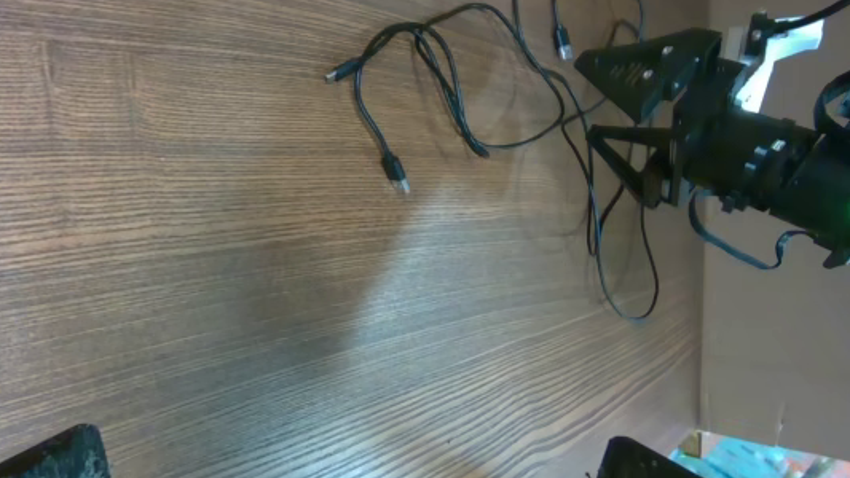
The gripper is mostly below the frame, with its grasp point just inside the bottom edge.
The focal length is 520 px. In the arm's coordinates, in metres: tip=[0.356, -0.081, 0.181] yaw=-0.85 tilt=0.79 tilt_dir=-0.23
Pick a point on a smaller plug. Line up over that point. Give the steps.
Smaller plug: at (393, 163)
Going straight down, the gripper lands at: (94, 332)
Error right in the picture ≈ 0.192 m
Error up in the picture ≈ 0.105 m
Picture right, in the arm's axes = (cos(yaw), sin(yaw)) = (cos(-0.85), sin(-0.85)) = (0.660, -0.751)
Picture up, in the arm's axes = (-sin(yaw), cos(yaw)) = (0.751, 0.660)
Move = error right · picture right + error up · picture up = 0.192 · (0.660, -0.751) + 0.105 · (0.751, 0.660) = (0.206, -0.075) m
Goal = tip + move = (0.356, -0.081) + (0.206, -0.075) = (0.562, -0.156) m
Distance to move = √(0.206² + (-0.075)²) = 0.219 m
Lined up already (within 0.02 m)? 0.219 ≥ 0.02, so no
